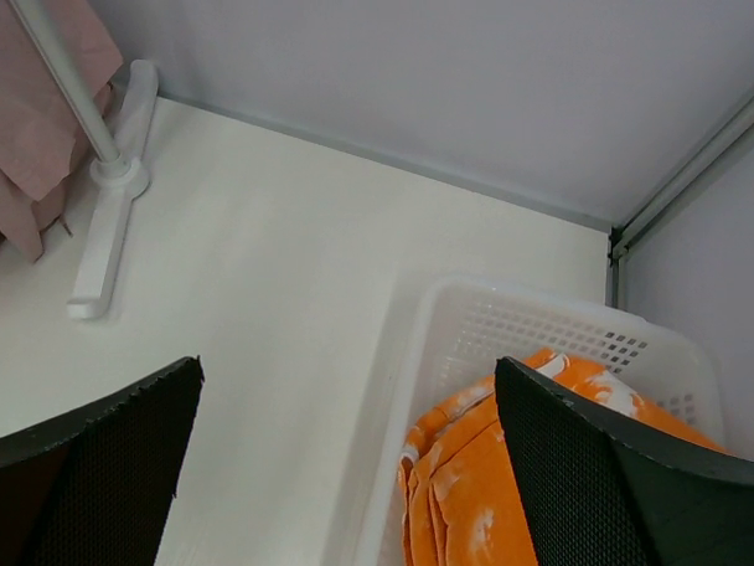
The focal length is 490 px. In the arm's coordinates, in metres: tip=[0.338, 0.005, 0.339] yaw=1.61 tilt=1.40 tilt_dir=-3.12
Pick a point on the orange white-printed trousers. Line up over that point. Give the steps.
Orange white-printed trousers: pixel (506, 497)
Where the gripper would land: (306, 510)
Offset right in the image ≈ 0.162 m
Offset up in the image ≈ 0.006 m
Image right, in the arm's axes = (cos(yaw), sin(yaw)) = (cos(1.61), sin(1.61)) = (-0.039, 0.999)
Image up, in the arm's axes = (-sin(yaw), cos(yaw)) = (-0.999, -0.039)
Move = offset right × image right + offset up × image up = 0.162 × (-0.039, 0.999) + 0.006 × (-0.999, -0.039) = (-0.012, 0.162) m
New position = tip + move = (0.338, 0.005) + (-0.012, 0.162) = (0.326, 0.167) m
Distance to move = √((-0.012)² + 0.162²) = 0.162 m
Already lined up (within 0.02 m)? 0.162 ≥ 0.02, so no
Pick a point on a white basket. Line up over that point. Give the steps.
White basket: pixel (543, 310)
Where the gripper would land: (306, 510)
Offset right in the image ≈ 0.202 m
Offset up in the image ≈ 0.158 m
Image right, in the arm's axes = (cos(yaw), sin(yaw)) = (cos(1.61), sin(1.61)) = (-0.039, 0.999)
Image up, in the arm's axes = (-sin(yaw), cos(yaw)) = (-0.999, -0.039)
Move = offset right × image right + offset up × image up = 0.202 × (-0.039, 0.999) + 0.158 × (-0.999, -0.039) = (-0.166, 0.196) m
New position = tip + move = (0.338, 0.005) + (-0.166, 0.196) = (0.172, 0.201) m
Distance to move = √((-0.166)² + 0.196²) = 0.257 m
Already lined up (within 0.02 m)? 0.257 ≥ 0.02, so no
